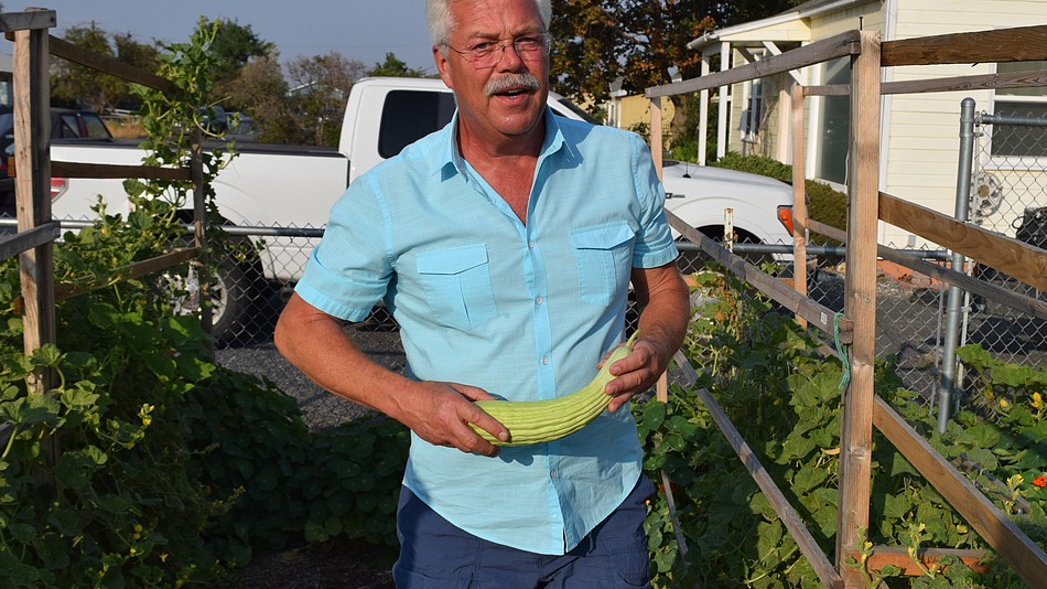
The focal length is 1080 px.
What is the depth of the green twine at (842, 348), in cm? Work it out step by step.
Endpoints: (837, 313), (845, 392)
Actual span ≈ 16.8 cm
Apparent span = √((845 - 837)² + (392 - 313)²) = 79 px
Distance = focal length · actual span / apparent span = 1080 · 16.8 / 79 = 229.7 cm
